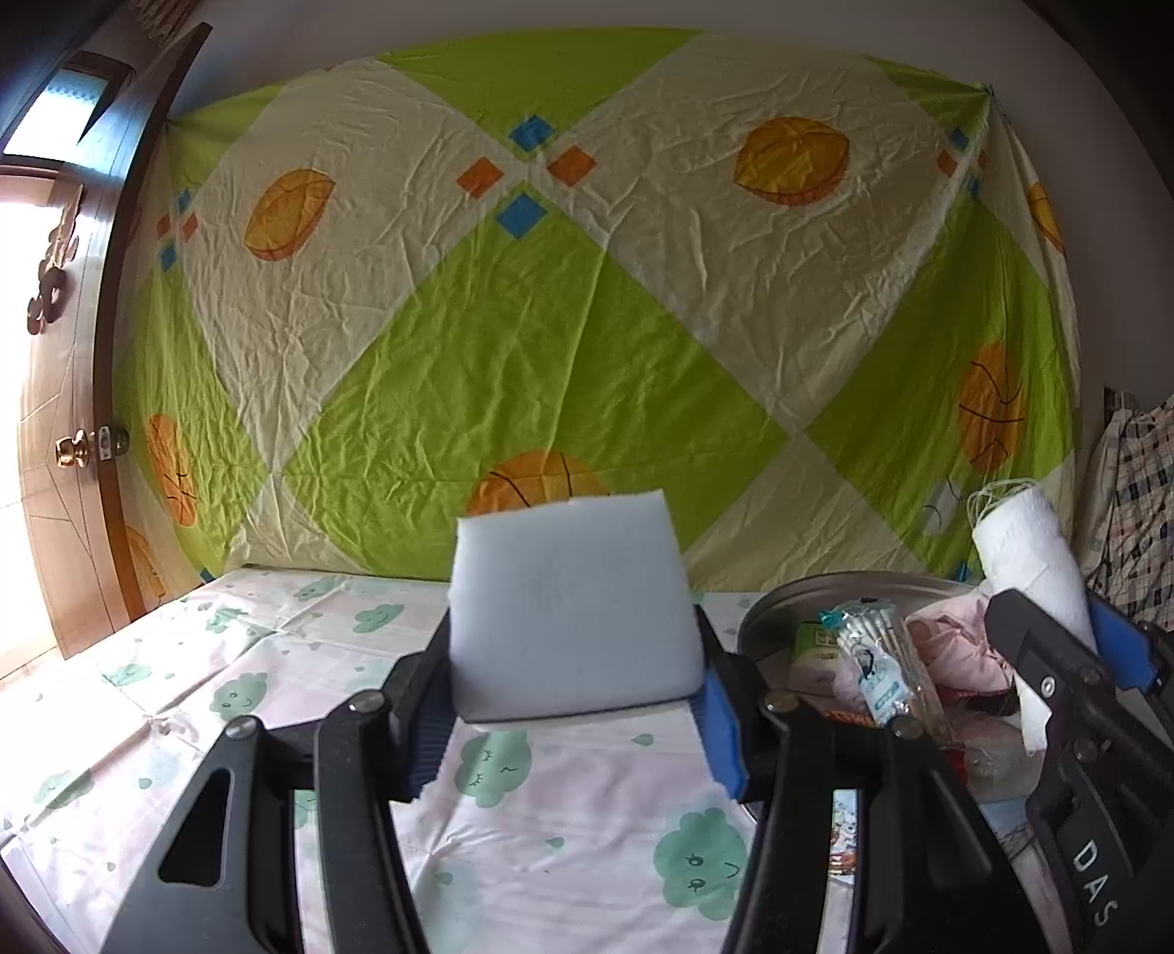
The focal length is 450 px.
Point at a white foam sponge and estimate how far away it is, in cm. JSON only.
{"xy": [569, 601], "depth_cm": 10.2}
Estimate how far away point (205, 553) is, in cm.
50.3
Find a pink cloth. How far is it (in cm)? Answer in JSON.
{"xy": [947, 630], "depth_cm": 20.3}
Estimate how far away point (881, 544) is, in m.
0.418
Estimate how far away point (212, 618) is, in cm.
35.9
